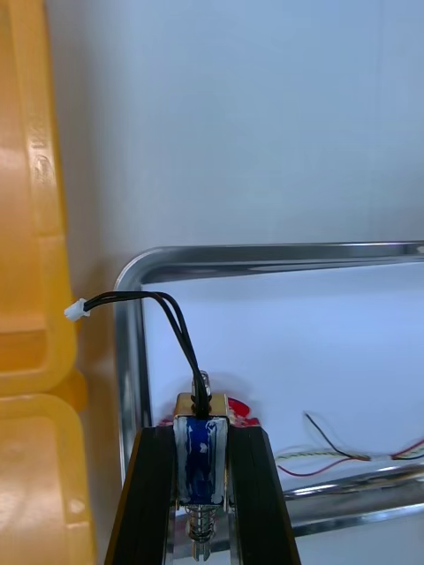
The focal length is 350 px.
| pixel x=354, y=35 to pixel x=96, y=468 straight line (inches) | 16 |
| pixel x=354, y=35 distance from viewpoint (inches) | 11 |
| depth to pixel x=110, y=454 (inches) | 11 |
